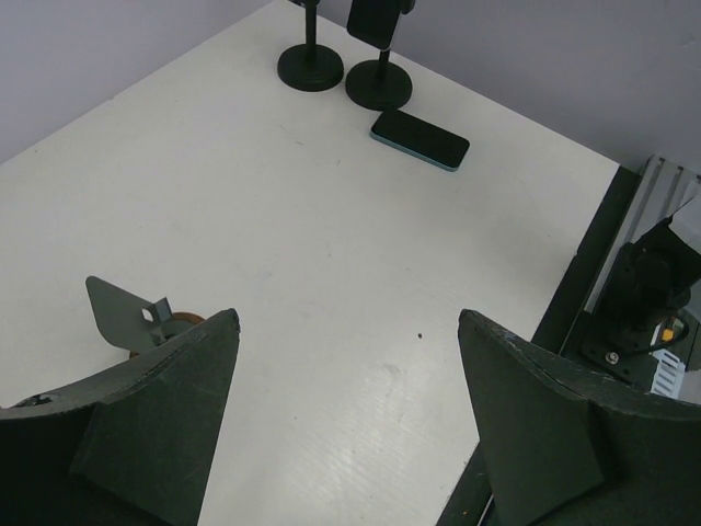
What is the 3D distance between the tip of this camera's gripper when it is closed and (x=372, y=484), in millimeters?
330

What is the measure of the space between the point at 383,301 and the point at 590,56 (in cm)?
50.1

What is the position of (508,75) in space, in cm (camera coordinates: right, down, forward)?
(26.9, -33.6, 73.6)

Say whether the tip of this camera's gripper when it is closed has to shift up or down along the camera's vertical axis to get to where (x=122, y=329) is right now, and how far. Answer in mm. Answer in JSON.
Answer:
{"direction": "down", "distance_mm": 31}

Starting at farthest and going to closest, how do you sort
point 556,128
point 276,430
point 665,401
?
point 556,128 → point 276,430 → point 665,401

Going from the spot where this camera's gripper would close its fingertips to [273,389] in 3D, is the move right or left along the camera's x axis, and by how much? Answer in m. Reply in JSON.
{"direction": "left", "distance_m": 0.083}

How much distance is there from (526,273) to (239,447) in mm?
401

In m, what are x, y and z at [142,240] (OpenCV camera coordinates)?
(-0.262, -0.036, 0.533)

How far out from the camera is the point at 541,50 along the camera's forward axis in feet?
2.227

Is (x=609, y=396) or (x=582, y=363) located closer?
(x=609, y=396)

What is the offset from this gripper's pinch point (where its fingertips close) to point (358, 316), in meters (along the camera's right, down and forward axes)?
(0.008, 0.037, 0.356)

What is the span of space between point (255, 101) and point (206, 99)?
0.250 ft

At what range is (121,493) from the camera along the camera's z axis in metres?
0.075

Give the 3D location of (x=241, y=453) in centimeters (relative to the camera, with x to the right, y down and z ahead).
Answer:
(-11.0, 18.1, 42.1)

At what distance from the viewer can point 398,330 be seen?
0.501m

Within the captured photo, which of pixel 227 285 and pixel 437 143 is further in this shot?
pixel 437 143

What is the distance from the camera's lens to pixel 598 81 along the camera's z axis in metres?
0.661

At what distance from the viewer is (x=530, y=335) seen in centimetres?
51.0

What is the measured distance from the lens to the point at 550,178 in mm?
645

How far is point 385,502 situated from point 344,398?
10.6 centimetres

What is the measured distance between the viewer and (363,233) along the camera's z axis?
22.21 inches

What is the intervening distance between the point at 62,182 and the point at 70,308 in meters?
0.194

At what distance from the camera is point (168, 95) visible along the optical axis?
2.183 ft

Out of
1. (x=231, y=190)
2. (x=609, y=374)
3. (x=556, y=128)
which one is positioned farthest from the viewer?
(x=556, y=128)

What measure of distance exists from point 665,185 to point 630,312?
28.3cm

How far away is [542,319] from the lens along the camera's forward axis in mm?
525

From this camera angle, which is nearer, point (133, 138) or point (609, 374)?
point (609, 374)
